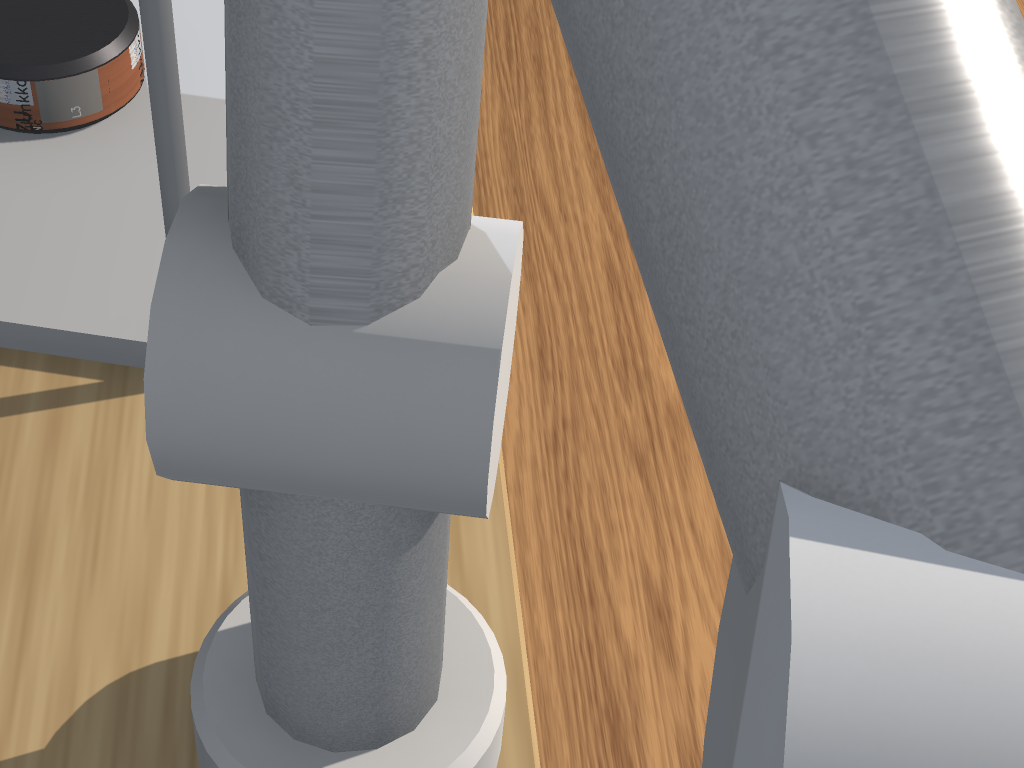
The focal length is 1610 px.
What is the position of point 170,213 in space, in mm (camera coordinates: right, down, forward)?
(-119, -60, 563)

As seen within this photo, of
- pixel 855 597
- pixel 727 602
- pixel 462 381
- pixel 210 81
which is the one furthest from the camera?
pixel 210 81

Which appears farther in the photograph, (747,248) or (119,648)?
(119,648)

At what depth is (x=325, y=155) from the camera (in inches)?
13.25

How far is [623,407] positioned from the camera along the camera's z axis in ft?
5.189

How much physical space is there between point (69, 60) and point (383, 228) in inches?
15.30

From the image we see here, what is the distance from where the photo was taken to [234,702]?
480mm

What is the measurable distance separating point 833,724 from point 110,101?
606 millimetres

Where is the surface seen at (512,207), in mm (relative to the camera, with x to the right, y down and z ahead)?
(1, -197, 1794)

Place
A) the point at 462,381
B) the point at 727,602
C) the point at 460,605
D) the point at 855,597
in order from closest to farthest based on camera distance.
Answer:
the point at 855,597, the point at 727,602, the point at 462,381, the point at 460,605

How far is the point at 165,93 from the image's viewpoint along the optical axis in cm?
52.8

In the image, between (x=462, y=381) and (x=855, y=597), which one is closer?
(x=855, y=597)

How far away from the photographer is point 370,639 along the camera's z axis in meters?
0.433

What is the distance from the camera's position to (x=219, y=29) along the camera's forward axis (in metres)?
0.772

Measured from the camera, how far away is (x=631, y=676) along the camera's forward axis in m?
1.355

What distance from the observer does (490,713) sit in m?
0.483

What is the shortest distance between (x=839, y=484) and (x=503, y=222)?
0.217 m

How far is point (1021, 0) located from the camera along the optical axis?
85.95 inches

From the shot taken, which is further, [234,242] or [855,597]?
[234,242]

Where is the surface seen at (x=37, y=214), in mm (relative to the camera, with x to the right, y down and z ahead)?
(-196, -70, 666)

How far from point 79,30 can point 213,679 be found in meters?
0.341

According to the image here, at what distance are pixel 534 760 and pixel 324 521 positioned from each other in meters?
0.153

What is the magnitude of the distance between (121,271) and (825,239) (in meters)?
0.503
